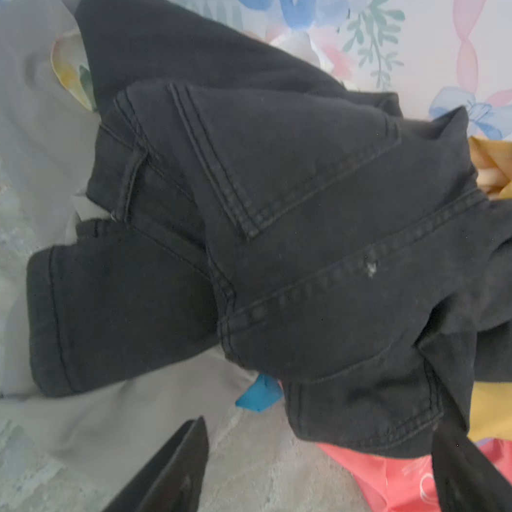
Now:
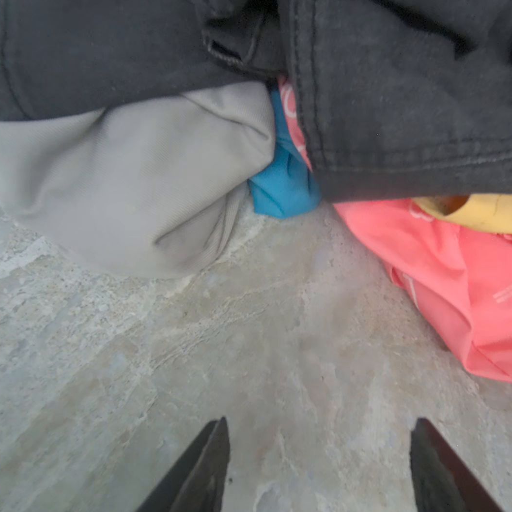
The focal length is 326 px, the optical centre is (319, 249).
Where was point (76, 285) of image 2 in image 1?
[92, 494]
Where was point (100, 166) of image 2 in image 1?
[130, 418]
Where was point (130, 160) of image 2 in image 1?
[154, 413]
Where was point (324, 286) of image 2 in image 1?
[287, 464]
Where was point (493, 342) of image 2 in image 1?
[401, 503]
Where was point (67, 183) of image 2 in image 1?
[98, 427]
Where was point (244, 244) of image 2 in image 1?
[227, 434]
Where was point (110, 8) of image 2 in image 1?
[135, 276]
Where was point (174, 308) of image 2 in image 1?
hidden
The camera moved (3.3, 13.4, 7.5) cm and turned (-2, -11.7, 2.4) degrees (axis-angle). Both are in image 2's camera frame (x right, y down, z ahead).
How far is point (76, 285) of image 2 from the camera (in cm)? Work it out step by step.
In image 1: (92, 494)
Lens distortion: small, but non-square pixels can throw off triangulation
Depth by eye ~ 17.6 cm
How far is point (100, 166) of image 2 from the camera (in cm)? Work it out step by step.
In image 1: (130, 418)
Lens distortion: small, but non-square pixels can throw off triangulation
Depth by eye ~ 15.5 cm
